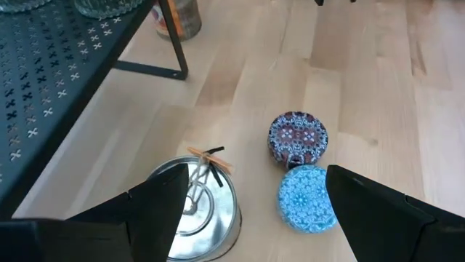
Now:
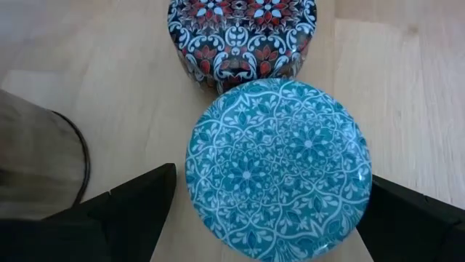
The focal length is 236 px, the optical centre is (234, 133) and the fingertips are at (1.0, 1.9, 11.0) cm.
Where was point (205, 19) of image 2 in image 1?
[285, 139]
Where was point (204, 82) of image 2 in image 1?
[280, 161]
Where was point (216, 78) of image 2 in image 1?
[287, 162]
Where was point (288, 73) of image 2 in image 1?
[315, 162]
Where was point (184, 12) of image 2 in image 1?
[276, 134]
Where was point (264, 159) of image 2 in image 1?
[306, 195]
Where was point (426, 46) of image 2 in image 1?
[381, 151]
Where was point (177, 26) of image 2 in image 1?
[273, 140]
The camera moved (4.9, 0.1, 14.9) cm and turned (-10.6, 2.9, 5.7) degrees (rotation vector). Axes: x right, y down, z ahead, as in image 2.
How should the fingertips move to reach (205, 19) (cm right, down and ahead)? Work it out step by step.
In image 1: (285, 139)
Lens distortion: small
With the camera's turn undone = (285, 139) rotated by (10.6, -2.9, -5.7) degrees = (271, 91)
Disparity in y = 91 - 19 = 72 px
Pixels from centre = 91 - 133 = -42 px
Depth = (focal length * move down - pixels from centre * move ahead) / disparity = (236 * 0.1 - (-42) * 14.9) / 72 = (23.6 - (-625.8)) / 72 = 649.4 / 72 = 9.0 cm
Right of the camera = (x - centre x) * depth / focal length = (205 - 234) * 9.0 / 236 = -1.1 cm
Down from the camera = (y - centre y) * depth / focal length = (19 - 133) * 9.0 / 236 = -4.3 cm
From the fingertips = (right, down, depth) - fingertips = (-1.1, -4.3, 9.0) - (1.0, 1.9, 11.0) = (-2.1, -6.2, -2.0) cm
Between the fingers? no
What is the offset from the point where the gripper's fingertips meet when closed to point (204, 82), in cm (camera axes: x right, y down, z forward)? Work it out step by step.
In image 1: (280, 161)
Lens distortion: small
With the camera's turn undone = (280, 161) rotated by (10.6, -2.9, -5.7) degrees = (268, 113)
Disparity in x = 268 - 204 = 64 px
Pixels from centre = 268 - 234 = 34 px
Depth = (focal length * move right - pixels from centre * move ahead) / disparity = (236 * 4.9 - 34 * 14.9) / 64 = (1156.4 - 506.6) / 64 = 649.8 / 64 = 10.2 cm
Right of the camera = (x - centre x) * depth / focal length = (204 - 234) * 10.2 / 236 = -1.3 cm
Down from the camera = (y - centre y) * depth / focal length = (82 - 133) * 10.2 / 236 = -2.2 cm
From the fingertips = (right, down, depth) - fingertips = (-1.3, -2.2, 10.2) - (1.0, 1.9, 11.0) = (-2.3, -4.1, -0.8) cm
Between the fingers? no
